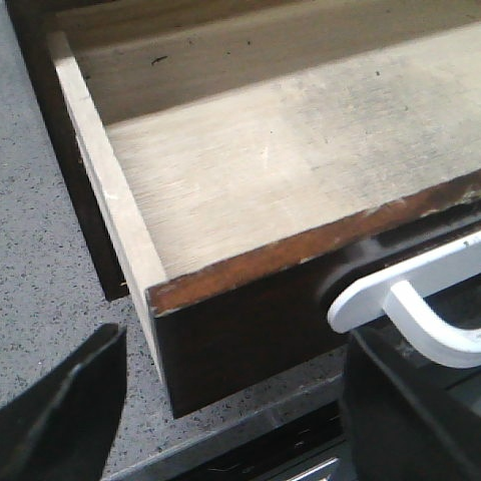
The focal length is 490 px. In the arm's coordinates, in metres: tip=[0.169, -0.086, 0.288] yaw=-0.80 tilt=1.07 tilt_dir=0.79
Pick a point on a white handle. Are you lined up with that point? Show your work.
White handle: at (466, 344)
Where the gripper would land if it went straight down: (238, 460)
Offset right in the image ≈ 0.068 m
Offset up in the image ≈ 0.018 m
Image right, in the arm's axes = (cos(yaw), sin(yaw)) = (cos(-0.80), sin(-0.80)) = (0.697, -0.717)
Image up, in the arm's axes = (-sin(yaw), cos(yaw)) = (0.717, 0.697)
Move = offset right × image right + offset up × image up = 0.068 × (0.697, -0.717) + 0.018 × (0.717, 0.697) = (0.060, -0.036) m
Goal = tip + move = (0.169, -0.086) + (0.060, -0.036) = (0.229, -0.122) m
Length of the move = √(0.060² + (-0.036)²) = 0.070 m
Lined up (within 0.02 m)? 0.070 ≥ 0.02, so no
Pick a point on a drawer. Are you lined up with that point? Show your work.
Drawer: at (249, 321)
Where the gripper would land if it went straight down: (238, 460)
Offset right in the image ≈ 0.002 m
Offset up in the image ≈ 0.023 m
Image right, in the arm's axes = (cos(yaw), sin(yaw)) = (cos(-0.80), sin(-0.80)) = (0.697, -0.717)
Image up, in the arm's axes = (-sin(yaw), cos(yaw)) = (0.717, 0.697)
Move = offset right × image right + offset up × image up = 0.002 × (0.697, -0.717) + 0.023 × (0.717, 0.697) = (0.018, 0.015) m
Goal = tip + move = (0.169, -0.086) + (0.018, 0.015) = (0.187, -0.071) m
Length of the move = √(0.018² + 0.015²) = 0.023 m
Lined up (within 0.02 m)? 0.023 ≥ 0.02, so no
